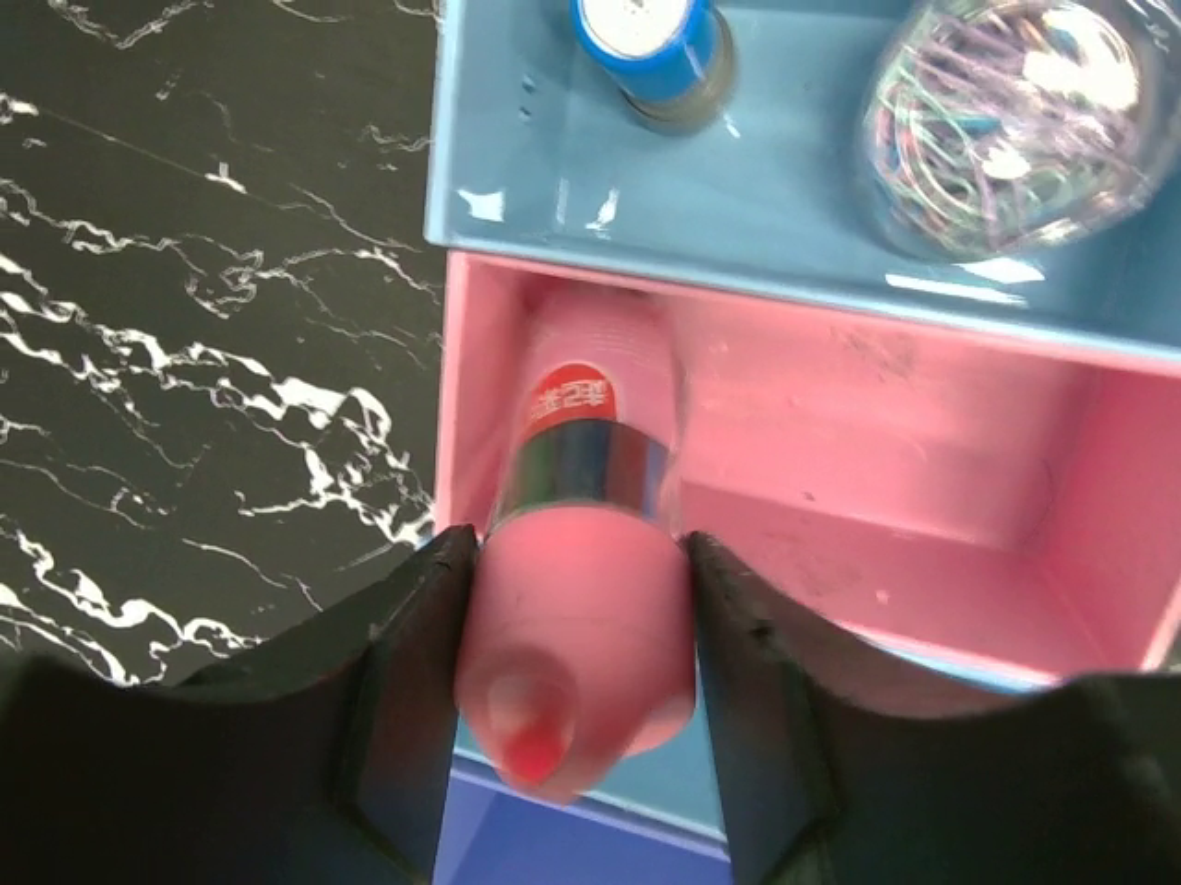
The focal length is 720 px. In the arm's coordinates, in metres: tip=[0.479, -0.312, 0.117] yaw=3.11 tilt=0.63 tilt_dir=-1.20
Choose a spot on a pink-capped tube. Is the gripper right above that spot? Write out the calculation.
Pink-capped tube: pixel (589, 436)
Where the gripper would land: (583, 542)
Error right in the image ≈ 0.000 m
Error up in the image ≈ 0.023 m
Image right, in the arm's axes = (cos(yaw), sin(yaw)) = (cos(3.11), sin(3.11)) = (-1.000, 0.032)
Image up, in the arm's axes = (-sin(yaw), cos(yaw)) = (-0.032, -1.000)
Move = error right × image right + error up × image up = 0.000 × (-1.000, 0.032) + 0.023 × (-0.032, -1.000) = (-0.001, -0.023) m
Goal = tip + move = (0.479, -0.312) + (-0.001, -0.023) = (0.478, -0.335) m
Distance to move = √((-0.001)² + (-0.023)²) = 0.023 m
Lined up (within 0.02 m)? 0.023 ≥ 0.02, so no
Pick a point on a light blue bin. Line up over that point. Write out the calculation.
Light blue bin: pixel (556, 205)
Where the gripper would land: (583, 542)
Error right in the image ≈ -0.035 m
Error up in the image ≈ 0.070 m
Image right, in the arm's axes = (cos(yaw), sin(yaw)) = (cos(3.11), sin(3.11)) = (-1.000, 0.032)
Image up, in the arm's axes = (-sin(yaw), cos(yaw)) = (-0.032, -1.000)
Move = error right × image right + error up × image up = -0.035 × (-1.000, 0.032) + 0.070 × (-0.032, -1.000) = (0.033, -0.071) m
Goal = tip + move = (0.479, -0.312) + (0.033, -0.071) = (0.512, -0.383) m
Distance to move = √(0.033² + (-0.071)²) = 0.078 m
Lined up before moving (within 0.02 m)? 0.078 ≥ 0.02, so no
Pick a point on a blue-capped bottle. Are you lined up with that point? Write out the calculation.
Blue-capped bottle: pixel (646, 45)
Where the gripper would land: (583, 542)
Error right in the image ≈ 0.004 m
Error up in the image ≈ 0.099 m
Image right, in the arm's axes = (cos(yaw), sin(yaw)) = (cos(3.11), sin(3.11)) = (-1.000, 0.032)
Image up, in the arm's axes = (-sin(yaw), cos(yaw)) = (-0.032, -1.000)
Move = error right × image right + error up × image up = 0.004 × (-1.000, 0.032) + 0.099 × (-0.032, -1.000) = (-0.007, -0.099) m
Goal = tip + move = (0.479, -0.312) + (-0.007, -0.099) = (0.472, -0.411) m
Distance to move = √((-0.007)² + (-0.099)²) = 0.099 m
Lined up (within 0.02 m)? 0.099 ≥ 0.02, so no
